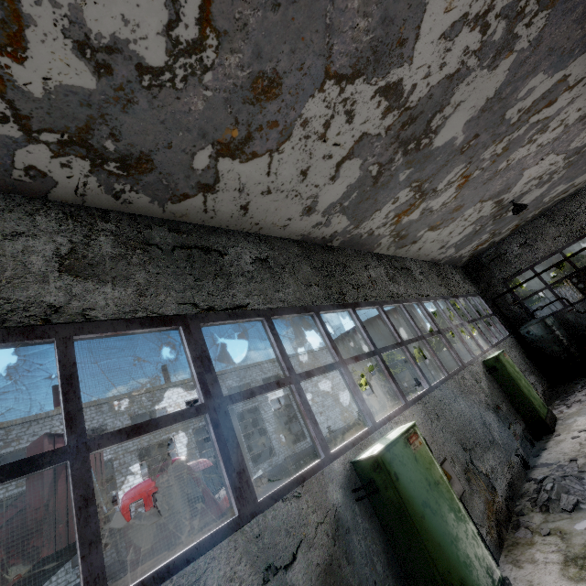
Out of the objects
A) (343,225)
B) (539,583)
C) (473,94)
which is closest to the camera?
(539,583)

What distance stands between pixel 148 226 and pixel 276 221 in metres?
2.48

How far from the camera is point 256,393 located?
3977 millimetres

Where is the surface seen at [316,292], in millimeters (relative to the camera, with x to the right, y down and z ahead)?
(493, -10, 6191)

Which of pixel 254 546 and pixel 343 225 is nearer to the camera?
pixel 254 546

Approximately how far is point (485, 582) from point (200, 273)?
5703 millimetres

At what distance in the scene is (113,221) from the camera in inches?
163

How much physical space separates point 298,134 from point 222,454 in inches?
176

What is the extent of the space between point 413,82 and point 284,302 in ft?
13.4

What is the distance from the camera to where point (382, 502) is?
12.6 ft

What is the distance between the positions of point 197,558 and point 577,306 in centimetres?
1784

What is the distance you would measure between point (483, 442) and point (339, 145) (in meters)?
7.22

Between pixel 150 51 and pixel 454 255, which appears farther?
pixel 454 255

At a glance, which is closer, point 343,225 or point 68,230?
point 68,230

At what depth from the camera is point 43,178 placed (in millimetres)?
3494

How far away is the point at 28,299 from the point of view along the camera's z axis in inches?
117

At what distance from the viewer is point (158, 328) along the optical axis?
12.1ft

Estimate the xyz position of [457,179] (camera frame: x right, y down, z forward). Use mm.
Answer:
(4363, -3026, 7777)

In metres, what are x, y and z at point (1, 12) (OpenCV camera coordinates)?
(-2.32, -2.23, 2.33)

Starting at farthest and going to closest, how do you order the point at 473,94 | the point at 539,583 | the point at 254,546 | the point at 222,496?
the point at 222,496 > the point at 473,94 > the point at 539,583 > the point at 254,546

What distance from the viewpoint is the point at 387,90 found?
448cm

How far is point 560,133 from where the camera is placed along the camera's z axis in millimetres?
8039

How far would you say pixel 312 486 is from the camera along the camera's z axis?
3.64 metres
